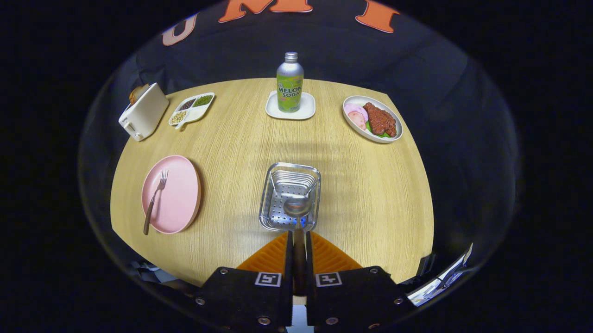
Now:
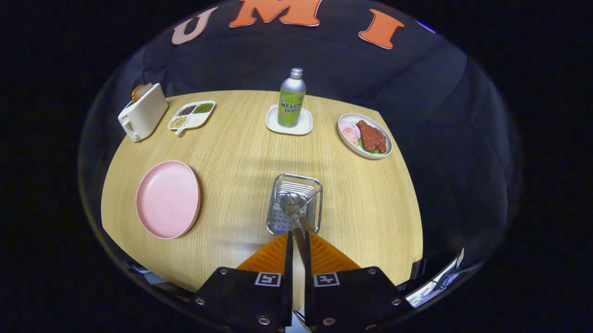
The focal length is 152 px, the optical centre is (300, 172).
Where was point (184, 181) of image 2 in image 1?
[184, 175]
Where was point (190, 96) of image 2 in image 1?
[190, 91]
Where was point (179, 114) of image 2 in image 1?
[180, 109]
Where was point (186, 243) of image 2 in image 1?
[189, 237]
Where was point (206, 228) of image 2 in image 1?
[207, 221]
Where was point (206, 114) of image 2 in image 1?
[206, 106]
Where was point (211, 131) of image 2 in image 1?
[211, 122]
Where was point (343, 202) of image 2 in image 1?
[349, 190]
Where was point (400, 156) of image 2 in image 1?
[411, 140]
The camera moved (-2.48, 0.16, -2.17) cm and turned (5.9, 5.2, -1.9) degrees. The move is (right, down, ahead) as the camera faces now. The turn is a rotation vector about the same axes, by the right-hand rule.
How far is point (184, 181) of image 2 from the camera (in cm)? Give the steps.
Match in image 1: (184, 175)
Lens distortion: too large to triangulate
Depth by eye ≈ 27.8 cm
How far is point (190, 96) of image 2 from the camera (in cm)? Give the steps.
Match in image 1: (190, 91)
Lens distortion: too large to triangulate
Depth by eye ≈ 46.6 cm
